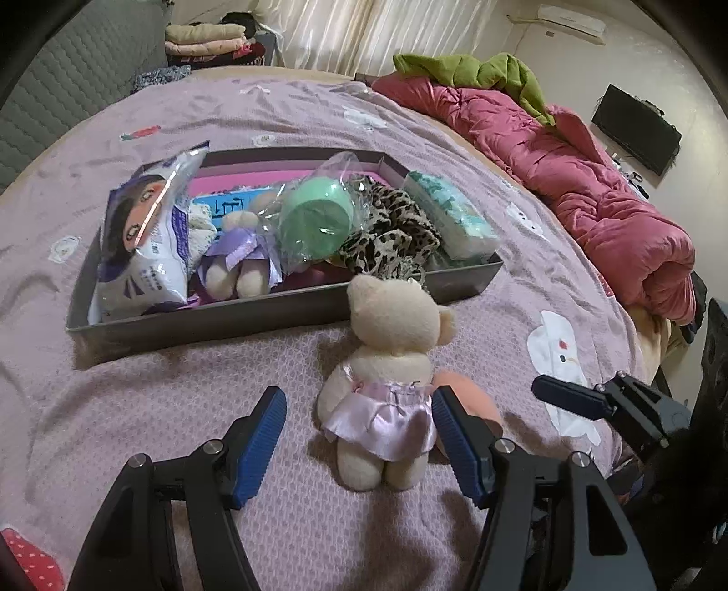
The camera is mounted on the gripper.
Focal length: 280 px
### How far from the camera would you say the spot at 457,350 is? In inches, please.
7.3 inches

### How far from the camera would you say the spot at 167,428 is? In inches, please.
4.2 inches

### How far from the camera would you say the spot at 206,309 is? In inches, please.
4.6 inches

